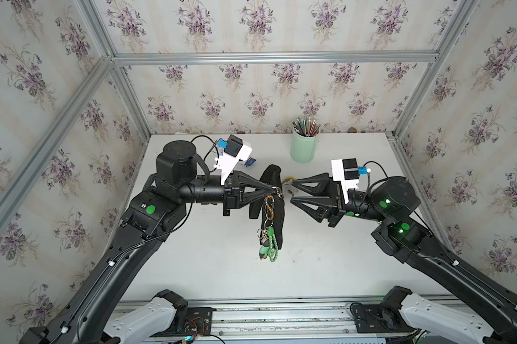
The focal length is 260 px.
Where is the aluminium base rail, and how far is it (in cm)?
(348, 331), 73.4 cm
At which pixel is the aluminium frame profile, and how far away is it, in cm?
(365, 54), 96.4 cm
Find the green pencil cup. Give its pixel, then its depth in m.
(302, 150), 1.118 m
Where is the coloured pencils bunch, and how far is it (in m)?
(307, 127), 1.073 m
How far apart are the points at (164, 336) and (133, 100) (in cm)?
86.7
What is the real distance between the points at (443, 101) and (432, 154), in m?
0.21
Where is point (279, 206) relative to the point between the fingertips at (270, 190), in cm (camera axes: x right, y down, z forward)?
1.9, 3.5, 1.4
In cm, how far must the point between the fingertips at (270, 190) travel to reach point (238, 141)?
13.2
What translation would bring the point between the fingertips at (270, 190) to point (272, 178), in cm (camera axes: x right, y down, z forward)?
0.9, -1.2, 17.1
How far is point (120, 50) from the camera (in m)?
0.96
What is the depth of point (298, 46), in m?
0.97
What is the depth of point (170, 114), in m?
1.20
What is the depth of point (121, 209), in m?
1.03
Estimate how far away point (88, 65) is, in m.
0.87
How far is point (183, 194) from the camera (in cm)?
49.8
